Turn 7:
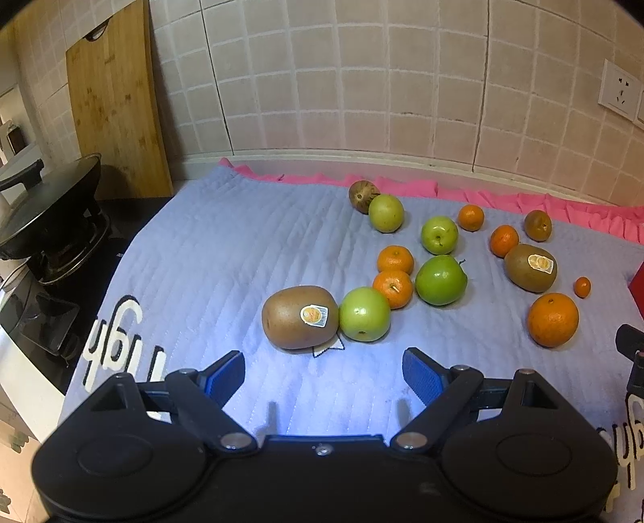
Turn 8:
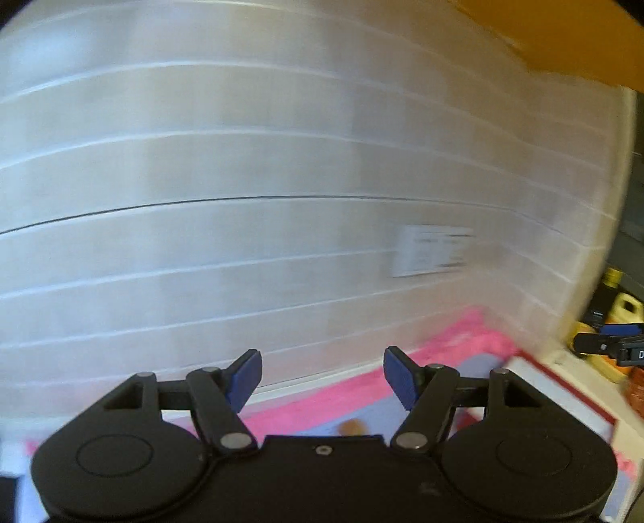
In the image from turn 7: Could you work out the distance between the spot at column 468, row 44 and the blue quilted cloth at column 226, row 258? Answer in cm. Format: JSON {"value_cm": 44.7}
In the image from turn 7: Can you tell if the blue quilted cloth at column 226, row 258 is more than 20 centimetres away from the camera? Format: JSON {"value": true}
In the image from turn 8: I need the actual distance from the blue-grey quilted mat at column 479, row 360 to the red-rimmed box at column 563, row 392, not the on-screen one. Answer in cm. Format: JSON {"value_cm": 21.8}
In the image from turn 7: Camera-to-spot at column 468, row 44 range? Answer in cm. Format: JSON {"value_cm": 29.1}
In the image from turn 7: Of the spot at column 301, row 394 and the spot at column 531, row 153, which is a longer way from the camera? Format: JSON {"value": "spot at column 531, row 153"}
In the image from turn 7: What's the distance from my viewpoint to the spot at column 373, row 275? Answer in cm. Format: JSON {"value_cm": 33.3}
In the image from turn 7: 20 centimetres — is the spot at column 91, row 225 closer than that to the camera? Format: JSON {"value": false}
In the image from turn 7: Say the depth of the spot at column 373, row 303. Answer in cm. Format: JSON {"value_cm": 26.7}
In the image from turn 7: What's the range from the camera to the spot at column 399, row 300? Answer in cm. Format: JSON {"value_cm": 28.9}
